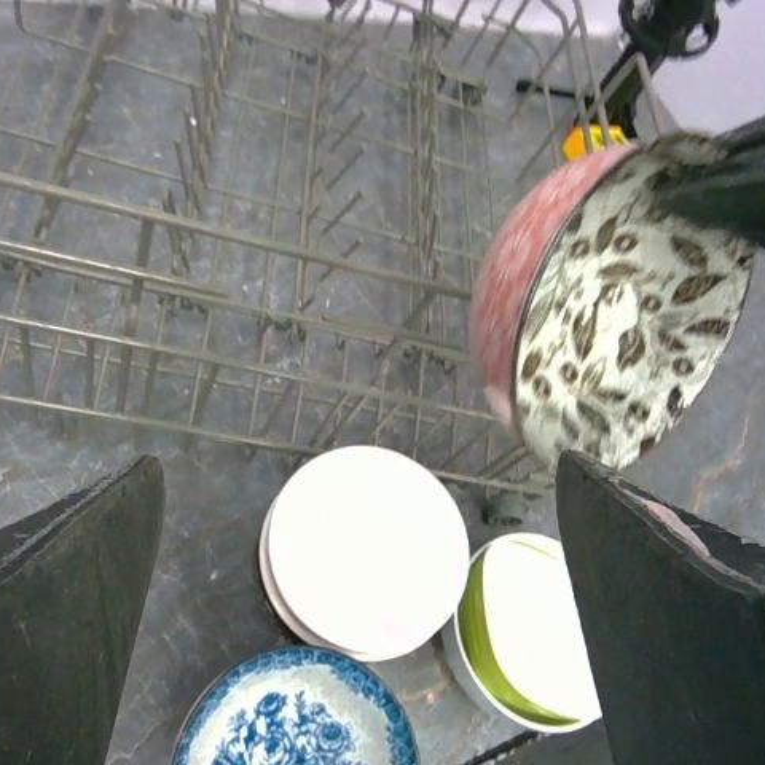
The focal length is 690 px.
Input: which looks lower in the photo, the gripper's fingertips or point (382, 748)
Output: Point (382, 748) is lower in the photo.
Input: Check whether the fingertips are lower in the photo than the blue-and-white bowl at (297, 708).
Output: No.
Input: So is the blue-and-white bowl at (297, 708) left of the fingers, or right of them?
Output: Hmm, left.
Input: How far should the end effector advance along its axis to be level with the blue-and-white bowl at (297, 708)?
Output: Roughly 0.019m.
